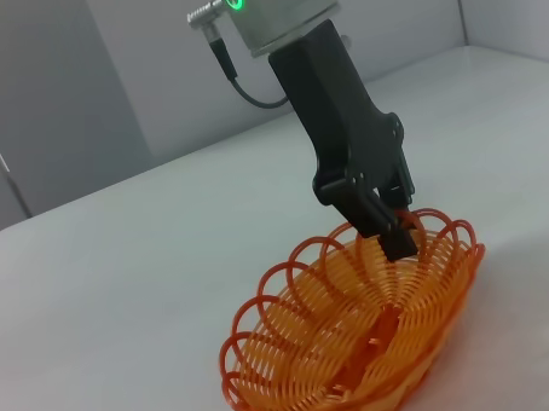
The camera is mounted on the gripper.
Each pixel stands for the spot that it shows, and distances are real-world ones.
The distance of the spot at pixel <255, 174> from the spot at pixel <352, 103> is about 33.2 cm.
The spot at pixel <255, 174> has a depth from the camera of 70.8 cm.
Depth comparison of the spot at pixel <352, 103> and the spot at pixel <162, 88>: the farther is the spot at pixel <162, 88>.
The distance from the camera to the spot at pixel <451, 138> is 63.9 cm.
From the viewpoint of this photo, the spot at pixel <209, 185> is 72.0 cm away.
